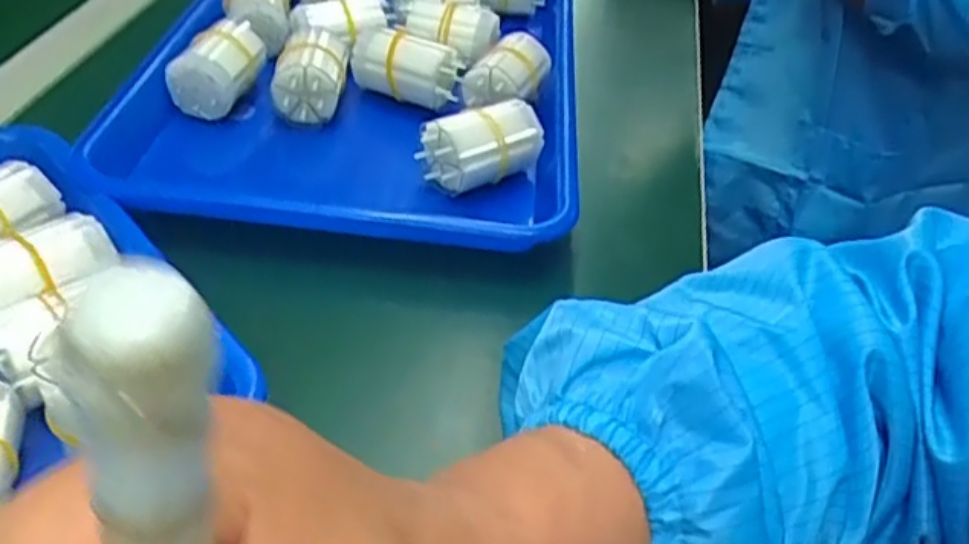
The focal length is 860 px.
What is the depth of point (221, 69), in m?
0.48
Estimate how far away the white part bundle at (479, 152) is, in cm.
45.0
